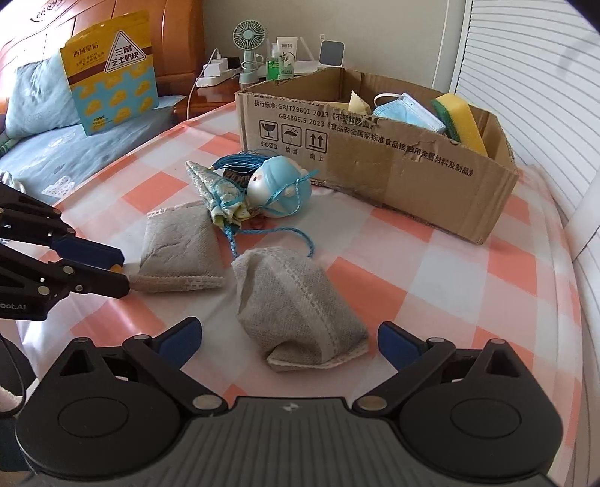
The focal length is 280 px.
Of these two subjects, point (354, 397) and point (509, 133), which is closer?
point (354, 397)

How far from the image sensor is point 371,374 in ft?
0.459

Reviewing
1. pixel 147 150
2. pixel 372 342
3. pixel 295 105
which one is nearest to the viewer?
pixel 372 342

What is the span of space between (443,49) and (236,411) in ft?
3.583

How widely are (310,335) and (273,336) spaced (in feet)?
0.063

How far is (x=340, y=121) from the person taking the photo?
0.652 feet

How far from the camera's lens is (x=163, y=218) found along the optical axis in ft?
0.670

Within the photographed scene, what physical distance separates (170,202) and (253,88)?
14.0cm

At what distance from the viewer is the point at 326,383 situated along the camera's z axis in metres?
0.138

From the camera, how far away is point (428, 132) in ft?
0.544

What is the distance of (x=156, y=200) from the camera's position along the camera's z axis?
0.246m

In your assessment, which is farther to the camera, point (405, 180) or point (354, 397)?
point (405, 180)

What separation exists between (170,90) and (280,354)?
0.937 meters

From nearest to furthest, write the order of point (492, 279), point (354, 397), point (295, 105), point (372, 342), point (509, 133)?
1. point (354, 397)
2. point (372, 342)
3. point (492, 279)
4. point (295, 105)
5. point (509, 133)

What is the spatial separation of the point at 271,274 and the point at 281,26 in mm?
995

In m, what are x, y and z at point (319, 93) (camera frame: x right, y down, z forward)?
(0.042, -0.236, 0.351)

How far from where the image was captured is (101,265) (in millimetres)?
173

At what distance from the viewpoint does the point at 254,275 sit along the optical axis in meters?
0.154

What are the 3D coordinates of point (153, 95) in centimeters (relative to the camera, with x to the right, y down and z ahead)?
(-39.6, -46.9, 63.7)

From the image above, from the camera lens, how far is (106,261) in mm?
176

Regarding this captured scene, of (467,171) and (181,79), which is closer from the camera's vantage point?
(467,171)

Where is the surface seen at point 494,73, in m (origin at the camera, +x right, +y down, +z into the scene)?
(0.520, -0.470, 0.446)

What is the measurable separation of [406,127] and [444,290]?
0.120 metres
